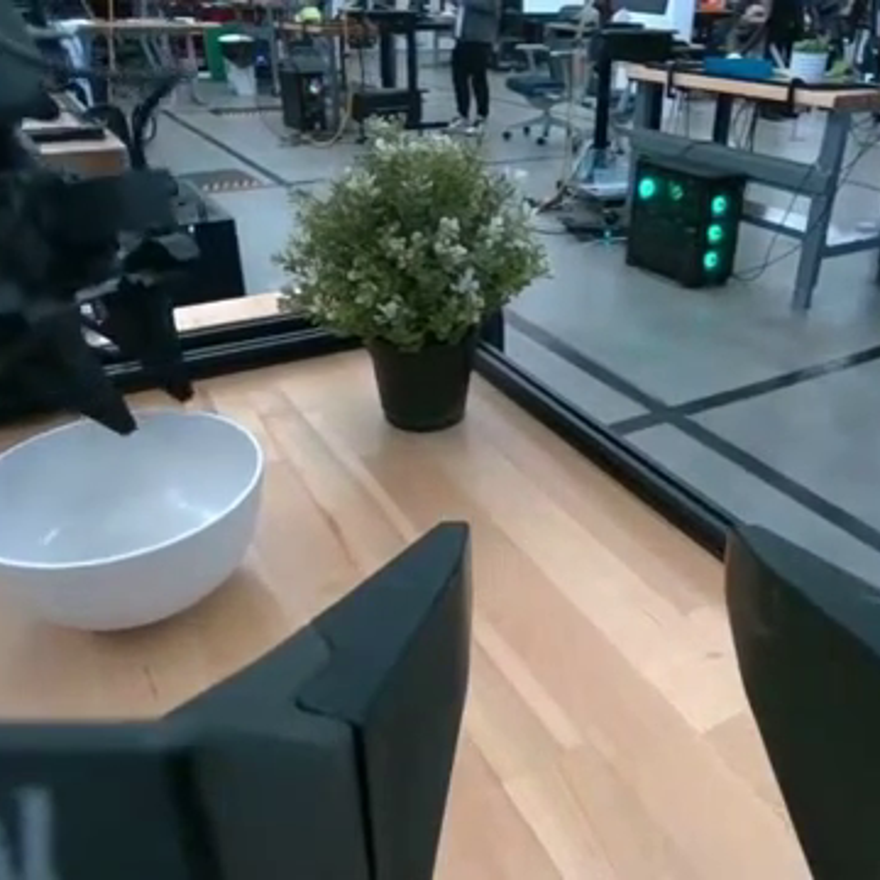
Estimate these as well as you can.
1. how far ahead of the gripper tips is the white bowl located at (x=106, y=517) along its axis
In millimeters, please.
334 millimeters or so.
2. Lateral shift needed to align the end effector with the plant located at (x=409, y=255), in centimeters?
8 centimeters to the left, more or less.
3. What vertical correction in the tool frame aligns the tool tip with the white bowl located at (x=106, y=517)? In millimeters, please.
Move 157 millimeters down.
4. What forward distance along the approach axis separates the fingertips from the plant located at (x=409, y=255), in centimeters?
Approximately 43 centimeters.
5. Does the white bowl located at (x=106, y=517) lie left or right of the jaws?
The white bowl located at (x=106, y=517)? left.
